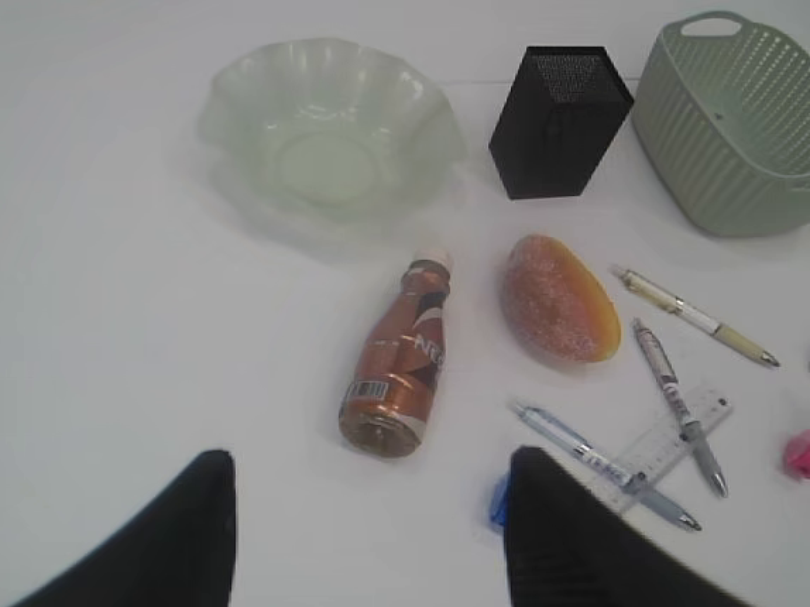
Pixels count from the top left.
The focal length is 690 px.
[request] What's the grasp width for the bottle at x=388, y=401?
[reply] 5.3cm wide.
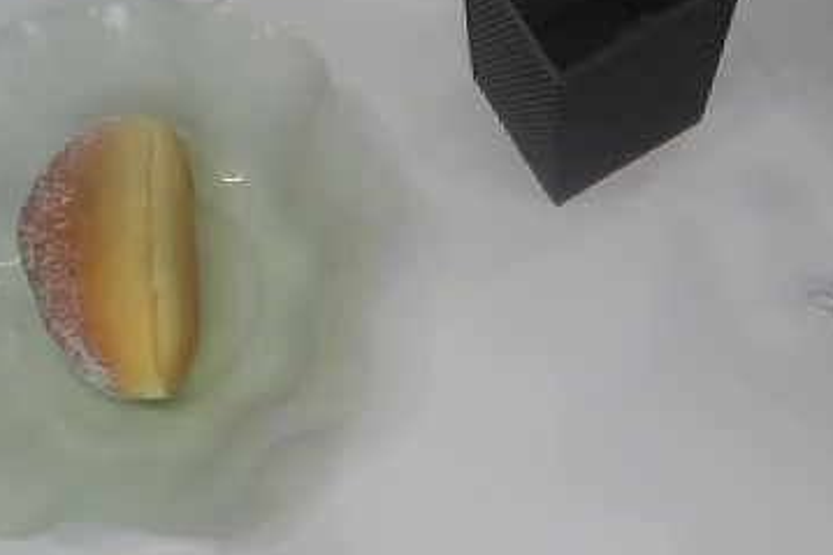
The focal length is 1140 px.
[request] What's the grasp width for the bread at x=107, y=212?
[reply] 6.3cm wide.
